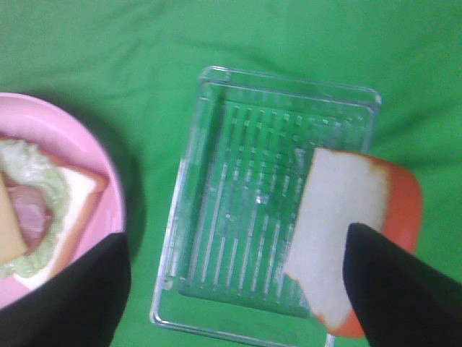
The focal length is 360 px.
- Suppose two copies of the plate seen at (29, 118) slid sideways at the same speed in opposite directions. Which way, left or right, is the one that exits the photo last going?
= right
- To tow the plate seen at (29, 118) further from the centre of the photo, which side of it should the rope be tied to, left or right?
= left
